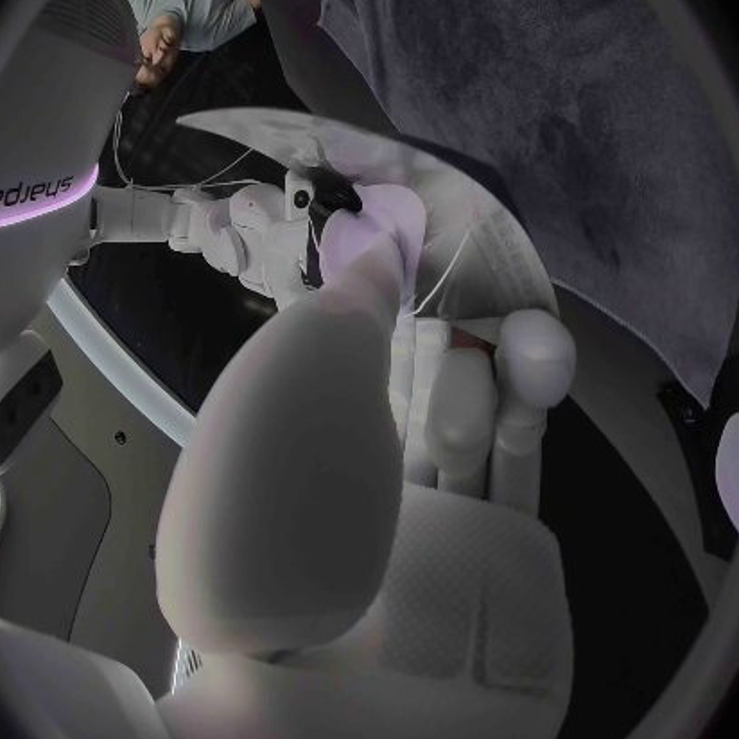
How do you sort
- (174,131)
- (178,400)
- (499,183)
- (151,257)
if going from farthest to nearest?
(178,400), (151,257), (174,131), (499,183)

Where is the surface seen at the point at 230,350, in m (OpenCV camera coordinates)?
(-0.848, -0.090, 1.331)

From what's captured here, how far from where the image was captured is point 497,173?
159 millimetres

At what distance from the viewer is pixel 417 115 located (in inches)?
7.59

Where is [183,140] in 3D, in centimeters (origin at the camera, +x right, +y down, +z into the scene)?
(-92.3, -93.1, 78.5)

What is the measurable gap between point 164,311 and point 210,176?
70.2 centimetres

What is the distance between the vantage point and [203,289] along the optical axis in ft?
3.74

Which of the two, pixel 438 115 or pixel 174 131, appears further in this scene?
pixel 174 131

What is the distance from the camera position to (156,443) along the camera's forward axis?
3.886 ft

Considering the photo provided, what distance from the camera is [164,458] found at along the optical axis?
1.19m

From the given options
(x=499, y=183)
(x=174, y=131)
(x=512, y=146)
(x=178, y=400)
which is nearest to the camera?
(x=512, y=146)

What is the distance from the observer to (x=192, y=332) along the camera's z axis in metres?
1.23

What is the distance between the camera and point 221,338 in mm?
1298

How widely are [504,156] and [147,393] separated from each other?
1.99 meters

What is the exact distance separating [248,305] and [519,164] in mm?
1411

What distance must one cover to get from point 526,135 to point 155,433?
1922 mm

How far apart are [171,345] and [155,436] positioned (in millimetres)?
509

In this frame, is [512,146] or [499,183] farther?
[499,183]

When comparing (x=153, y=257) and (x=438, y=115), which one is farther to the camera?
(x=153, y=257)

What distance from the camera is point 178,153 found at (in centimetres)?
80.1

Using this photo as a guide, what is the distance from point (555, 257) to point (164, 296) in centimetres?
165.8

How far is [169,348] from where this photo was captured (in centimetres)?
123.5

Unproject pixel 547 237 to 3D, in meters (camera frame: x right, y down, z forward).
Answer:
(0.143, -0.082, 0.153)
